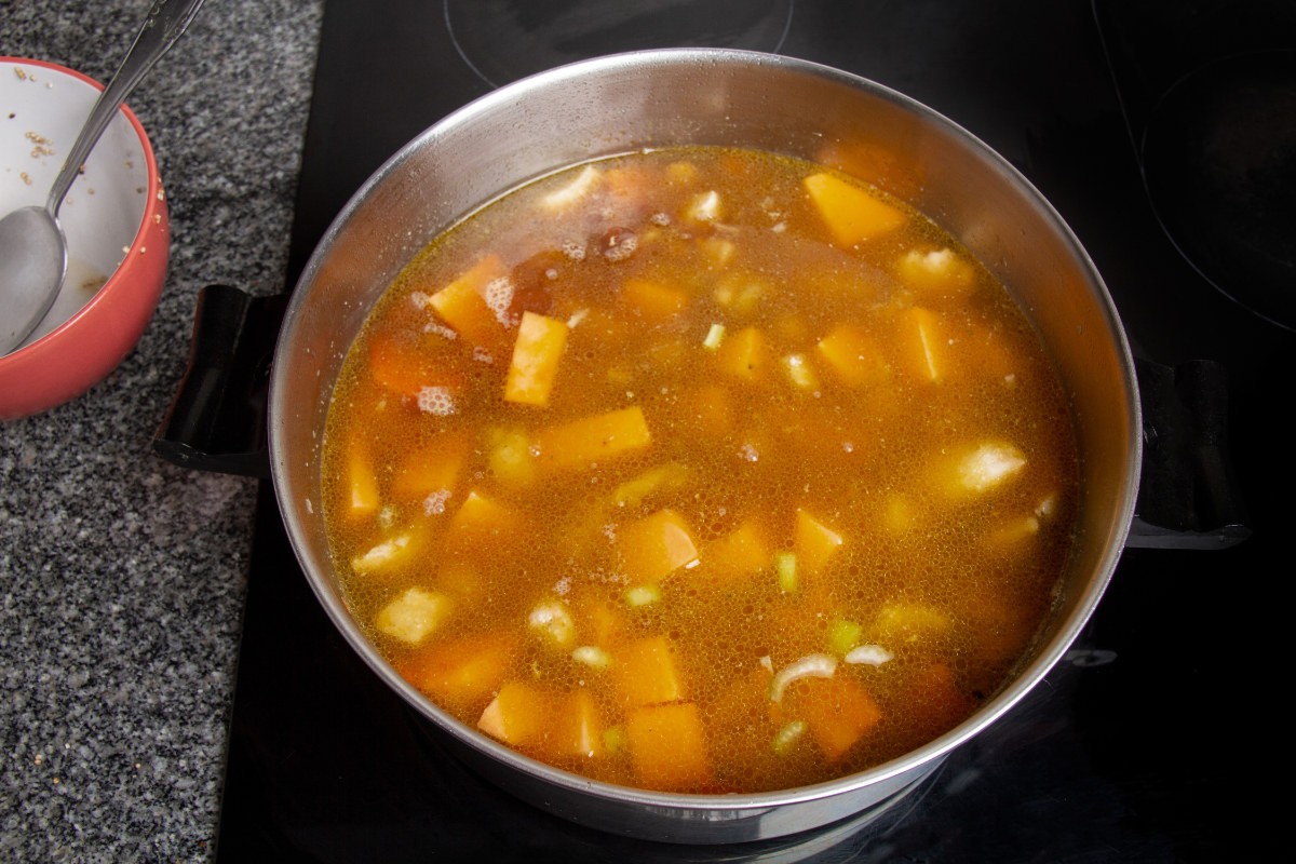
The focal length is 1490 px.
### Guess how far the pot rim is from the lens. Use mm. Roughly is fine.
About 370 mm

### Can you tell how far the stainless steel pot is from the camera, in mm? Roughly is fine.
About 509 mm

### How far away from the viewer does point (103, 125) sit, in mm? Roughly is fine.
About 480 mm

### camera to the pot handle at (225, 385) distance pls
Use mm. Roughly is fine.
About 430 mm

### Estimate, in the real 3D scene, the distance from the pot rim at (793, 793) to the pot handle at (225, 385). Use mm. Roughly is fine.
About 198 mm

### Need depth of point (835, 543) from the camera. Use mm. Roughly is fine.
About 450 mm

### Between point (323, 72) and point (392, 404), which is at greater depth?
Point (323, 72)

